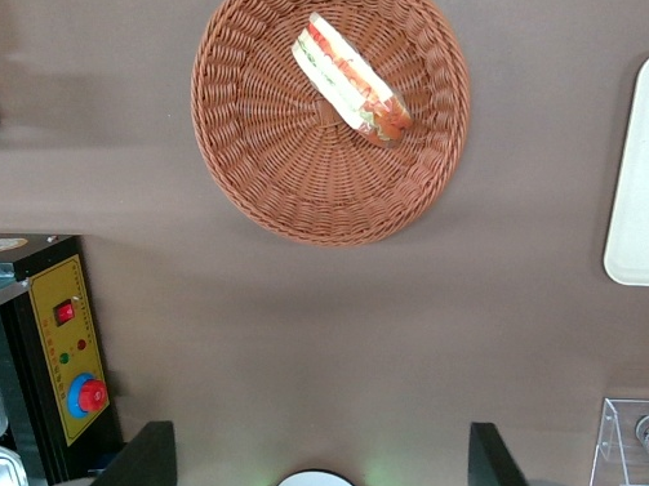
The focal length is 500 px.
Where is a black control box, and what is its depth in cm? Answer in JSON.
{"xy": [57, 355], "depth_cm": 61.2}
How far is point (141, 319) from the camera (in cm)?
69.0
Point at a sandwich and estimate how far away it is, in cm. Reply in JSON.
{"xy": [349, 77], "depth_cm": 46.2}
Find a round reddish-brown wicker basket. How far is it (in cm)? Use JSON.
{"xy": [269, 147], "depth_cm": 58.1}
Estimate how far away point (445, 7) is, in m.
0.527
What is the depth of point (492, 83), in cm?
54.8
